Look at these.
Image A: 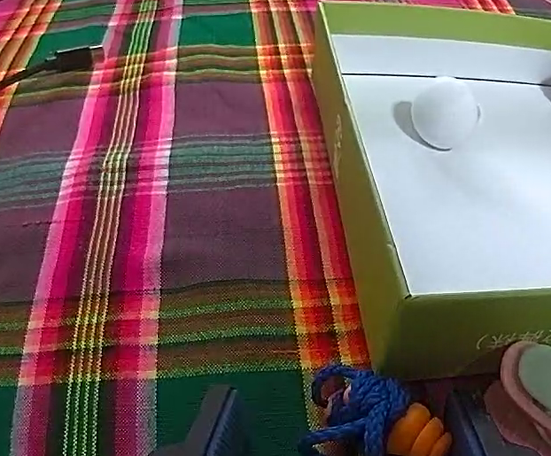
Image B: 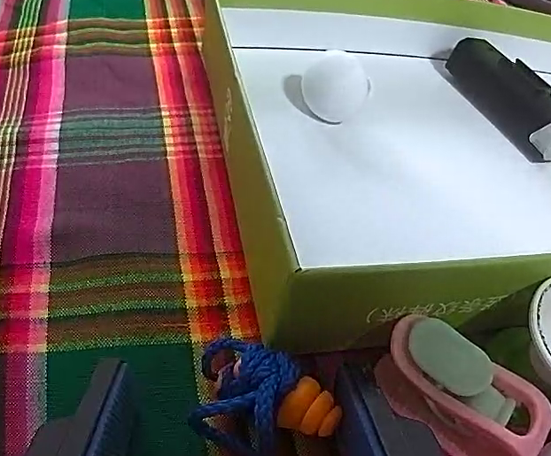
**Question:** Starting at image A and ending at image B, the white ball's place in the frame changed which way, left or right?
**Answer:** left

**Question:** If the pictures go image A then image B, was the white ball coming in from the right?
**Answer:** yes

